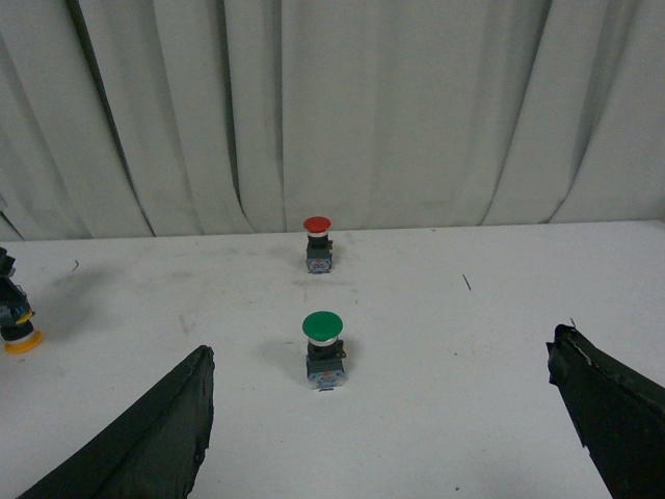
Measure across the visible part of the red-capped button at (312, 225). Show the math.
Actual span ~ 3.7 cm
Edge pixels: (303, 225), (330, 225)
Span in pixels = 330 - 303 = 27 px
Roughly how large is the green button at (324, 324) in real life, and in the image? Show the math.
Actual span ~ 3.6 cm
Edge pixels: (306, 334), (339, 317)
Span in pixels = sqrt((339 - 306)**2 + (334 - 317)**2) = 37 px
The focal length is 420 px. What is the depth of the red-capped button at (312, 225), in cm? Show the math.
Distance from the camera = focal length * actual span / span in pixels = 420 * 3.7 / 27 = 57.6 cm
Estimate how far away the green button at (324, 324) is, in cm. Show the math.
Distance from the camera = focal length * actual span / span in pixels = 420 * 3.6 / 37 = 40.9 cm
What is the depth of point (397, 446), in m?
0.362
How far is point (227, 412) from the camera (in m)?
0.397
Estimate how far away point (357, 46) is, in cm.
53.3
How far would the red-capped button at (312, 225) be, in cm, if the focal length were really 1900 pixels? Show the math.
Distance from the camera = focal length * actual span / span in pixels = 1900 * 3.7 / 27 = 260.4 cm
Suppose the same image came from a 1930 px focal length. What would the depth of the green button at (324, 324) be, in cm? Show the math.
Distance from the camera = focal length * actual span / span in pixels = 1930 * 3.6 / 37 = 187.8 cm
